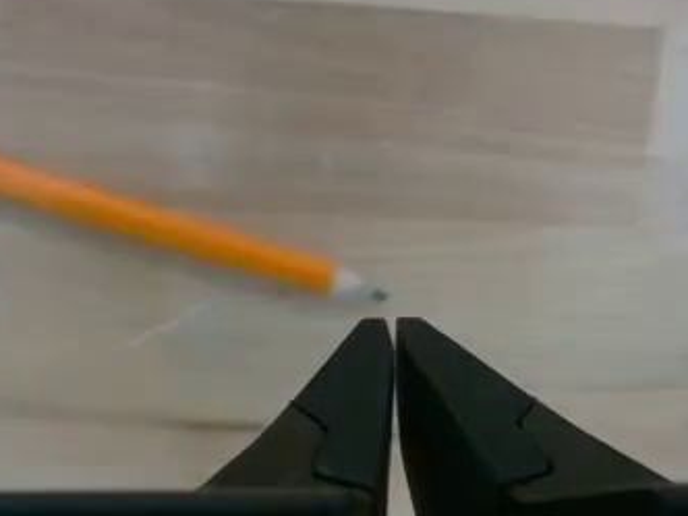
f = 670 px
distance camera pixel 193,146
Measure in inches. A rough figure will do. The depth is 6 inches.
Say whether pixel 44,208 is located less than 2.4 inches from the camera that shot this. no
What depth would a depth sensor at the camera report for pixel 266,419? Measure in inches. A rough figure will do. Maybe 6 inches.
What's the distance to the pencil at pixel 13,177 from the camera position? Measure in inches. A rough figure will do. Depth: 5 inches.
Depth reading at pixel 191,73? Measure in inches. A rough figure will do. Its depth is about 5 inches.
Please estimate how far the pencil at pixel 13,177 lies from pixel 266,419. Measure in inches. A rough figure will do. They're about 3 inches apart.
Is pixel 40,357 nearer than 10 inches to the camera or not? yes
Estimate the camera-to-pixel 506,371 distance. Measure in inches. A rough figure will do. The camera is 6 inches from pixel 506,371.
